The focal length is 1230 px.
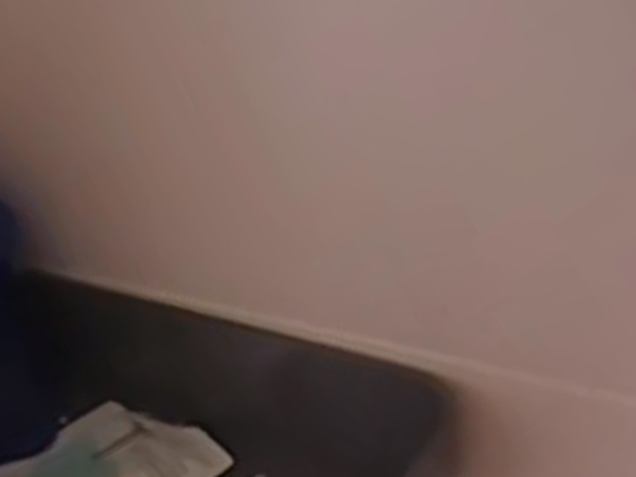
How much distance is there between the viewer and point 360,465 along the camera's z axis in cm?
45.4

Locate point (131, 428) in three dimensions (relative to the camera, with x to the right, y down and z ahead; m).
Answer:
(-0.072, 0.073, 0.470)

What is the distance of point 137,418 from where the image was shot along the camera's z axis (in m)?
0.474

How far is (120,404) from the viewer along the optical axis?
0.482 meters

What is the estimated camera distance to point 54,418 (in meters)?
0.478

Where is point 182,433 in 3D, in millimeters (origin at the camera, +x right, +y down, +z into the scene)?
(-52, 74, 464)

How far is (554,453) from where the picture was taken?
421 mm

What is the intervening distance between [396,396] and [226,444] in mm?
66

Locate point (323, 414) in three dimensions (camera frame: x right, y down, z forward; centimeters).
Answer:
(0.2, 6.6, 46.0)

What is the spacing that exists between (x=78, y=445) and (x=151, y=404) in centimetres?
3.2

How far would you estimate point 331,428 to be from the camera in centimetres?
45.8

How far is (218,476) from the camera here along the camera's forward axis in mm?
453

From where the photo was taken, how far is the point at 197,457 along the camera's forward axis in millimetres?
455

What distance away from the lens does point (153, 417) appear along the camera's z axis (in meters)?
0.474

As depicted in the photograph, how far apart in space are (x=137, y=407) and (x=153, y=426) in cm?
1.4
